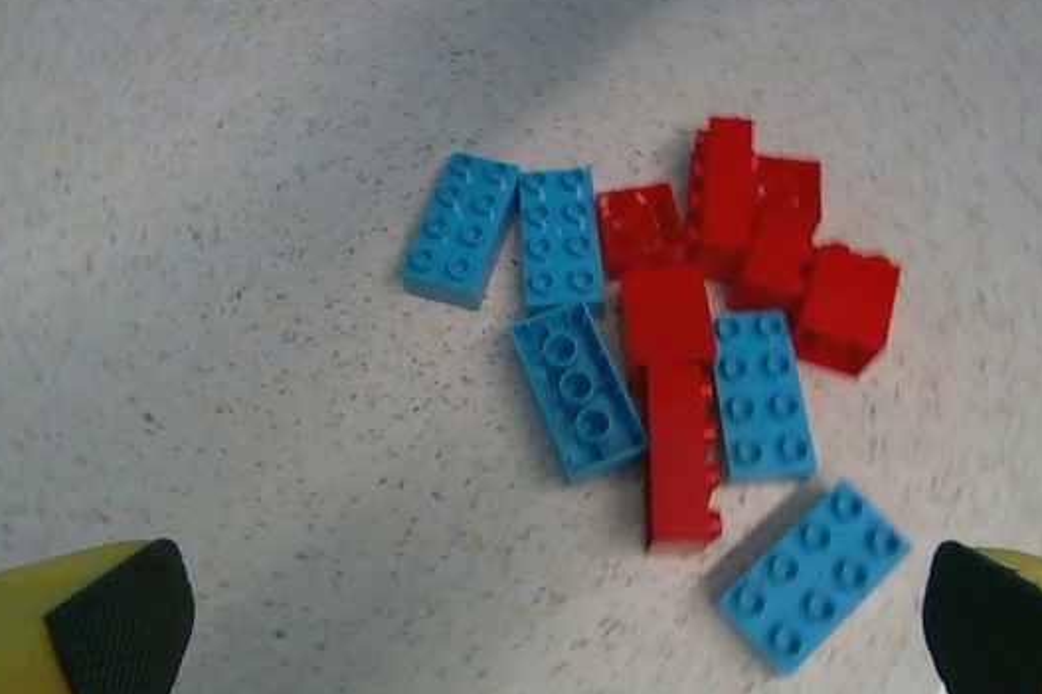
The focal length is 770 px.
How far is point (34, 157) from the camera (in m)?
0.372
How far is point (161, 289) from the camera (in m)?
0.338
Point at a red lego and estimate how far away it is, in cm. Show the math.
Position in the image: (847, 313)
Edge pixels: (832, 367), (863, 255)
Size in pixels = sqrt((863 - 832)^2 + (367 - 255)^2) = 116 px
True size: about 4.5 cm
Distance = focal length * true size / size in pixels = 770 * 4.5 / 116 = 29.9 cm
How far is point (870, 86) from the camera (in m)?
0.370
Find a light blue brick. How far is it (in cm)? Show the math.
Position in the image: (768, 435)
Edge pixels: (752, 314), (773, 478)
Size in pixels = sqrt((773 - 752)^2 + (478 - 314)^2) = 165 px
True size: about 6.3 cm
Distance = focal length * true size / size in pixels = 770 * 6.3 / 165 = 29.4 cm
